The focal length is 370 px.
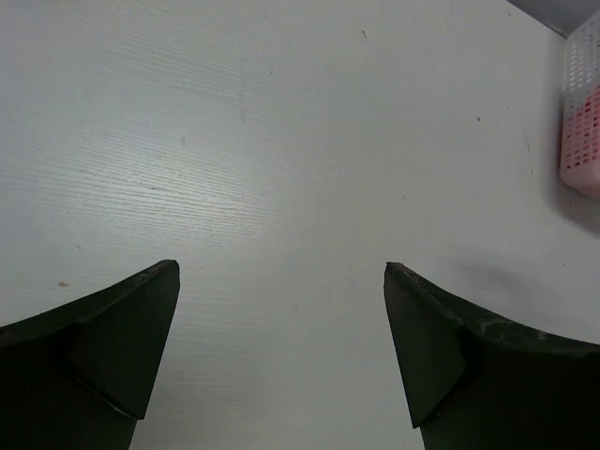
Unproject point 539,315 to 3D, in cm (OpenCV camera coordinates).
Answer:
(35.4, 12.5, 52.3)

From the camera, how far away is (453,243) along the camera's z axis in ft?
1.515

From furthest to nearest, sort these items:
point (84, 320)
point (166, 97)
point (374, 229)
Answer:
1. point (374, 229)
2. point (166, 97)
3. point (84, 320)

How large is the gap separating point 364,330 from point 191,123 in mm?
271

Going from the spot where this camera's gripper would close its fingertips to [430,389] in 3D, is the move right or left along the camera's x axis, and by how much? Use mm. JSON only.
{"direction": "right", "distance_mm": 42}

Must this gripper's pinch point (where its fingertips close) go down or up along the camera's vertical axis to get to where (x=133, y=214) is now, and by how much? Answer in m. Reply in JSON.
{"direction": "up", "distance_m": 0.029}

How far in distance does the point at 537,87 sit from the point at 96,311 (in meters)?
0.699

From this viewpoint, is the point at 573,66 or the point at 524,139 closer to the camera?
the point at 524,139

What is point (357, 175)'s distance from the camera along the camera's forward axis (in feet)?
1.340

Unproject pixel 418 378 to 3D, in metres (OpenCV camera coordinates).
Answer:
(0.037, 0.044, 0.107)

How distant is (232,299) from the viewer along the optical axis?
13.18 inches

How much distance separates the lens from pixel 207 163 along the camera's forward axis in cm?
33.7

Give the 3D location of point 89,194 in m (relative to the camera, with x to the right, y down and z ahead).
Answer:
(-0.163, -0.027, 0.293)

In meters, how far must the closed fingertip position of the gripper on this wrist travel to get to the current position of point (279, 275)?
0.210

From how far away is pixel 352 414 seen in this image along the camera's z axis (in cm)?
37.5

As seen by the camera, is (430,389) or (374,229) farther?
(374,229)

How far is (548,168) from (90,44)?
63.1 cm

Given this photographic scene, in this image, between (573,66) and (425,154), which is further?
(573,66)

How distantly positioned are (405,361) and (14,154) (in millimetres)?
308

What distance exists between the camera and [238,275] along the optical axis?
0.340m

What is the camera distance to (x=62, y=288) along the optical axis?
27.9 centimetres

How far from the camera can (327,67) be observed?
1.332 feet

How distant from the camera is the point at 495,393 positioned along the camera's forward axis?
66 millimetres

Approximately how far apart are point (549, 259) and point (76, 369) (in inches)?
25.06

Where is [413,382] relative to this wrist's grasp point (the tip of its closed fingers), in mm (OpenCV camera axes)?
(42, 31, -37)

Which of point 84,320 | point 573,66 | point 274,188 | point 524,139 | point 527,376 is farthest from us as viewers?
point 573,66

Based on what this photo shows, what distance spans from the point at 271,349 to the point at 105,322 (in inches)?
10.60
